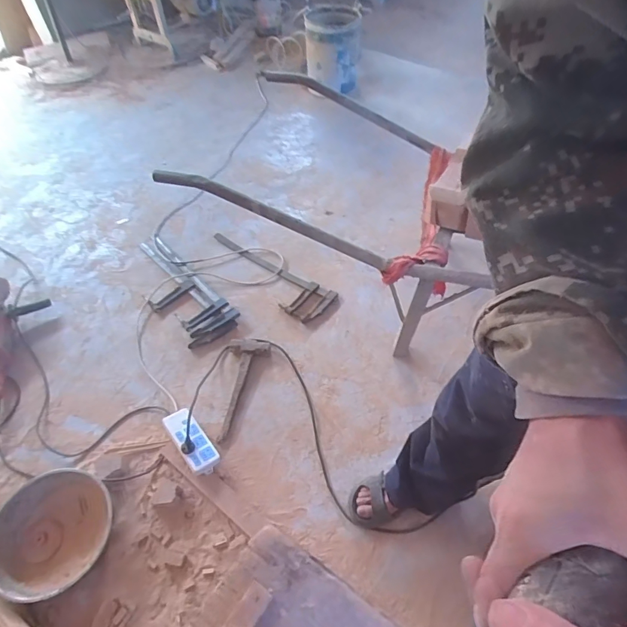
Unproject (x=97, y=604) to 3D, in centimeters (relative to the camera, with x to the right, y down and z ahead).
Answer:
(-47.2, 63.6, 91.5)

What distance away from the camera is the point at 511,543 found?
24.2cm

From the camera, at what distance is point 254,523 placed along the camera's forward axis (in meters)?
1.040

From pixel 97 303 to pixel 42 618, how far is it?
903mm

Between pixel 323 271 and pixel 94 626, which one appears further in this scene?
pixel 323 271

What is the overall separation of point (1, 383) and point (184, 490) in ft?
2.102

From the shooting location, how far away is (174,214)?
175.2cm

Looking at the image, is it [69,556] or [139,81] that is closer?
[69,556]

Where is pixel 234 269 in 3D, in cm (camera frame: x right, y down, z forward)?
(-29.4, -16.4, 156.4)

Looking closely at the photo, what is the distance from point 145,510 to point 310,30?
2146mm

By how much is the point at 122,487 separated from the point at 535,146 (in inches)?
46.27

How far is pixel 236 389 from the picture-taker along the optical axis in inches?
49.31

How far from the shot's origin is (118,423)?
1.203 m

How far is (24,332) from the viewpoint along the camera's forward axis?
1376 mm

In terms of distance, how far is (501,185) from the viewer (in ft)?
0.982

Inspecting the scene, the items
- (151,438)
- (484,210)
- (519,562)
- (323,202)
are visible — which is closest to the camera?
(519,562)

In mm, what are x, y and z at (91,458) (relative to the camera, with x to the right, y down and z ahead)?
(-600, 392, 1132)

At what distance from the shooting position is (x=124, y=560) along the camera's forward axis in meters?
0.978

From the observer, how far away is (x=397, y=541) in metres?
1.021

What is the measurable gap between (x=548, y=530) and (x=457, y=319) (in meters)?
1.272

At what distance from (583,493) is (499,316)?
0.114 m

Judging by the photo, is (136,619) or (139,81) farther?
(139,81)

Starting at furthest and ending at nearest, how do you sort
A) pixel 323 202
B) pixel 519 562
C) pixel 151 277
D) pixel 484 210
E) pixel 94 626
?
pixel 323 202 → pixel 151 277 → pixel 94 626 → pixel 484 210 → pixel 519 562
